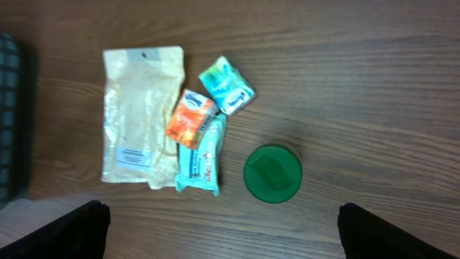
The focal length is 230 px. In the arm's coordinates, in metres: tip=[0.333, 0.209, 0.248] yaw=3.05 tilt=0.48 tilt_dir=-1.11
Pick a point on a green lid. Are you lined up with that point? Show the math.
Green lid: pixel (274, 165)
Where the gripper would land: (269, 156)
Error right in the image ≈ 0.005 m
Error up in the image ≈ -0.009 m
Image right, in the arm's axes = (cos(yaw), sin(yaw)) = (cos(3.05), sin(3.05)) = (-0.996, 0.091)
Image up, in the arm's axes = (-sin(yaw), cos(yaw)) = (-0.091, -0.996)
Move = error right · image right + error up · image up = 0.005 · (-0.996, 0.091) + (-0.009) · (-0.091, -0.996) = (-0.004, 0.009) m
Target = tip + move = (0.333, 0.209) + (-0.004, 0.009) = (0.329, 0.218) m
Distance to move = √((-0.004)² + 0.009²) = 0.010 m
Lined up (within 0.02 m)? 0.010 < 0.02, so yes
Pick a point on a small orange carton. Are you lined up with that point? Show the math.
Small orange carton: pixel (197, 108)
Where the gripper would land: (269, 156)
Error right in the image ≈ -0.106 m
Error up in the image ≈ 0.058 m
Image right, in the arm's axes = (cos(yaw), sin(yaw)) = (cos(3.05), sin(3.05)) = (-0.996, 0.091)
Image up, in the arm's axes = (-sin(yaw), cos(yaw)) = (-0.091, -0.996)
Move = error right · image right + error up · image up = -0.106 · (-0.996, 0.091) + 0.058 · (-0.091, -0.996) = (0.100, -0.067) m
Target = tip + move = (0.333, 0.209) + (0.100, -0.067) = (0.433, 0.142) m
Distance to move = √(0.100² + (-0.067)²) = 0.120 m
Lined up (within 0.02 m)? 0.120 ≥ 0.02, so no
